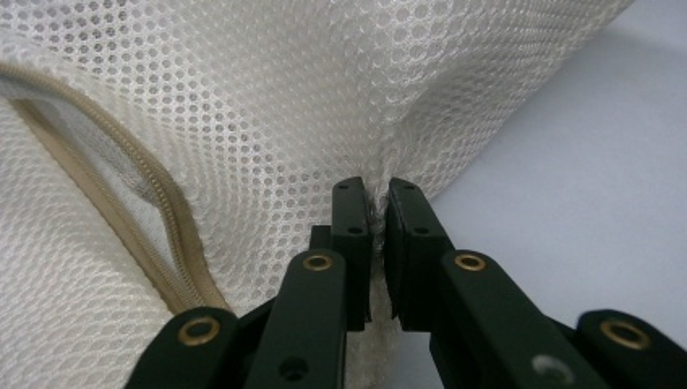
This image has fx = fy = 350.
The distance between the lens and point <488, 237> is 145 millimeters.
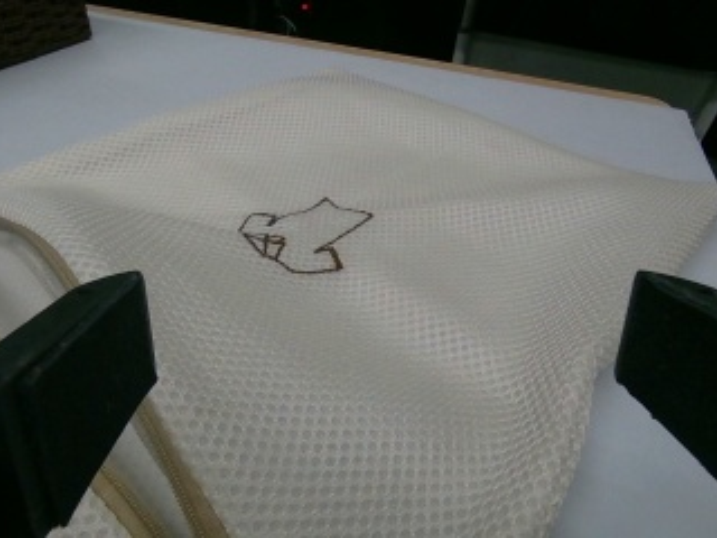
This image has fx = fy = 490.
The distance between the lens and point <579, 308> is 199 millimeters.
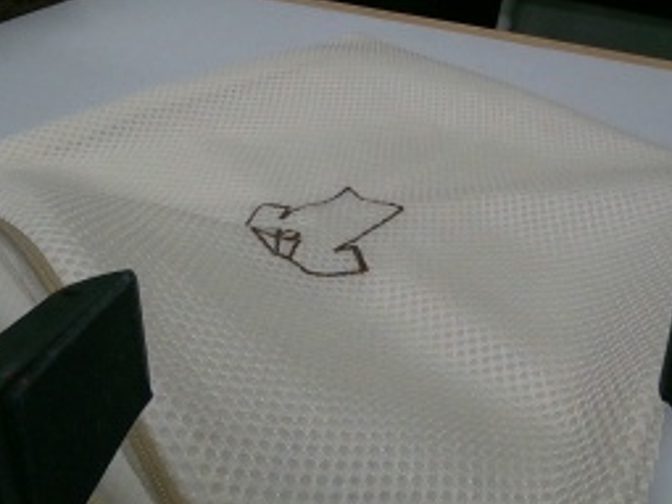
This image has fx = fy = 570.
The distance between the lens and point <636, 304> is 198 millimeters.
